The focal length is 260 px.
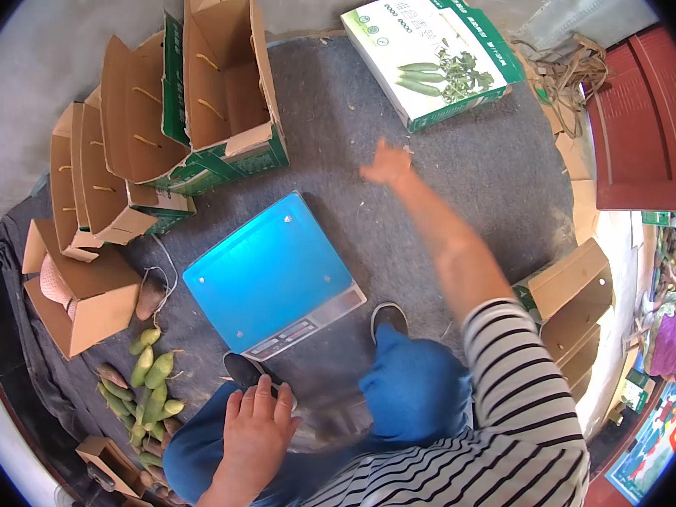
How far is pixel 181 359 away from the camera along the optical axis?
2.126 feet

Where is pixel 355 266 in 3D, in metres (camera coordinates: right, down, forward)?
(0.042, 0.032, 0.633)

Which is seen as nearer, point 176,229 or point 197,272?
point 197,272

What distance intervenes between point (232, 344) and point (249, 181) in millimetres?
399

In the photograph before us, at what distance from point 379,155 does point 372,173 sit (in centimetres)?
4.0

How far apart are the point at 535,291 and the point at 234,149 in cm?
59.4

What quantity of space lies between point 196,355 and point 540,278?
915 millimetres

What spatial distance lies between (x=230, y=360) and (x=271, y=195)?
1.490ft

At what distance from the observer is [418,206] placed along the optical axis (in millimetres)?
383

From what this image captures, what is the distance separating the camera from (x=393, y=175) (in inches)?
17.28

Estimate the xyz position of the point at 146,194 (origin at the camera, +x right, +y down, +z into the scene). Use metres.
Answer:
(-0.368, -0.112, 0.392)

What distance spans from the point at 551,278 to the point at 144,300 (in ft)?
3.34

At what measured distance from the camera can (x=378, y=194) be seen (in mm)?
624

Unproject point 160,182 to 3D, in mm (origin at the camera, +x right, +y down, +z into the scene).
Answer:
(-381, -150, 447)

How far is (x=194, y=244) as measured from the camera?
0.62 m

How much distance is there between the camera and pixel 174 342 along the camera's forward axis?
0.63 m

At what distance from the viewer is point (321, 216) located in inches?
24.48

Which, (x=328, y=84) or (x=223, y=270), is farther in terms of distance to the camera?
(x=328, y=84)

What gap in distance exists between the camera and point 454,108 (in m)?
0.50

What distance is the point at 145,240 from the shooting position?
0.61 meters
